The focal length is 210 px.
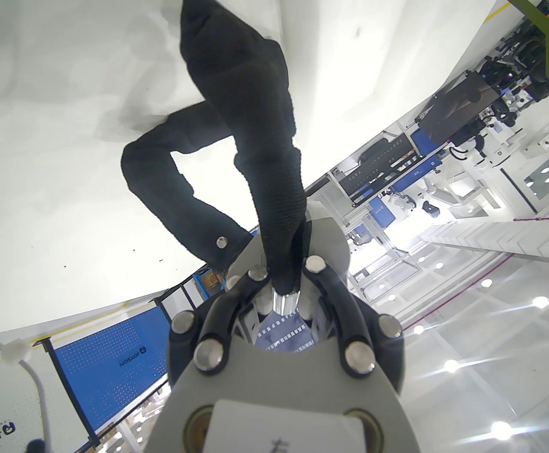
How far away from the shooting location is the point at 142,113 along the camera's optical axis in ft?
0.522

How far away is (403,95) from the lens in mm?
442

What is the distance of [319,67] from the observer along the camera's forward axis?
212 mm

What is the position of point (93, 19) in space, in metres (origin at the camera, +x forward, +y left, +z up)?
(0.097, 0.105, 0.108)

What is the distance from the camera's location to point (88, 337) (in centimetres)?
205.5

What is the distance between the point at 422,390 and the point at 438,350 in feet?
2.497

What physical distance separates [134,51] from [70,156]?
9.9 centimetres

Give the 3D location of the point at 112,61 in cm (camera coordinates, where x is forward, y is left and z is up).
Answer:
(11.9, 10.9, 9.9)

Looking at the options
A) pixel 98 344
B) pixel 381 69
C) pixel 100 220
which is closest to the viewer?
pixel 100 220

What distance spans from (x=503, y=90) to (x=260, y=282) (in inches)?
164.89

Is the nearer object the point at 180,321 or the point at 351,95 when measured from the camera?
the point at 180,321

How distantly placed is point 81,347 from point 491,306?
19.354ft

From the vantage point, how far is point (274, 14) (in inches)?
5.92

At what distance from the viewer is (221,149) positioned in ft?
0.832

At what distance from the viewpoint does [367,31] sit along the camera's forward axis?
0.203m

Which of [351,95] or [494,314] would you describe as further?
[494,314]

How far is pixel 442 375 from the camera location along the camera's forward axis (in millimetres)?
3142
